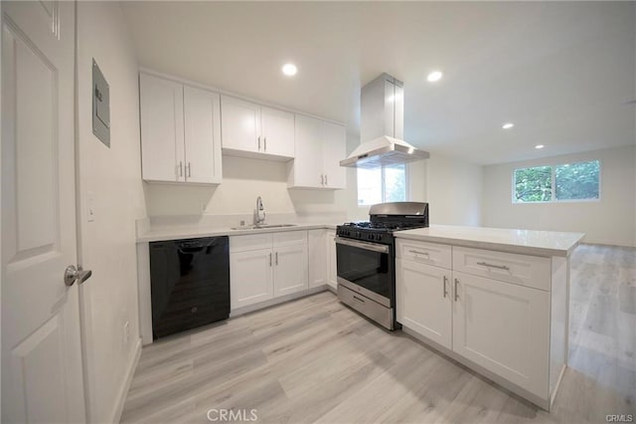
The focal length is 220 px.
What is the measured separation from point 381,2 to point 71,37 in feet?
5.44

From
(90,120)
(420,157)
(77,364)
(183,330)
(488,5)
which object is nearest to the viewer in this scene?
(77,364)

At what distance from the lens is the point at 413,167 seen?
528 centimetres

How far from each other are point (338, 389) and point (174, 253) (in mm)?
1651

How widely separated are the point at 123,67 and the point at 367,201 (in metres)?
3.75

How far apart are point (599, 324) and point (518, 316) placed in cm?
168

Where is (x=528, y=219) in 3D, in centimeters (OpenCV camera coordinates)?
(633, 22, 654)

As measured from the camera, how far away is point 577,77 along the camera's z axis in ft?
7.47

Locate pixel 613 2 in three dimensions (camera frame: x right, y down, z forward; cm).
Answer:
(196, -139, 144)

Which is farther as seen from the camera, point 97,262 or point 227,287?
point 227,287

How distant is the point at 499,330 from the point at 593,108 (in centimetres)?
399

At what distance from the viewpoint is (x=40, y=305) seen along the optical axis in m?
0.64

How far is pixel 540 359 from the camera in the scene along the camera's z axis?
3.83 feet

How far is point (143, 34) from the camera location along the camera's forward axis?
1660 mm

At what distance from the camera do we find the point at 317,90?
247cm

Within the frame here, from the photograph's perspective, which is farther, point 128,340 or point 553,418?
point 128,340

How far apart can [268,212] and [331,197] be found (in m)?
1.14

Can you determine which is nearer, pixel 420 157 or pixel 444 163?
pixel 420 157

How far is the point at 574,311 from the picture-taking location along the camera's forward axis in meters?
2.27

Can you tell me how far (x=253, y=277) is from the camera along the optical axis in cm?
232

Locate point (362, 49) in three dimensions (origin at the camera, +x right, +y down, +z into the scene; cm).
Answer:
(38, -138, 185)

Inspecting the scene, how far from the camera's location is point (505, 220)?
7.05 metres

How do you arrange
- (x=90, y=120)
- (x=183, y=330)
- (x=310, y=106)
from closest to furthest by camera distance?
(x=90, y=120) → (x=183, y=330) → (x=310, y=106)
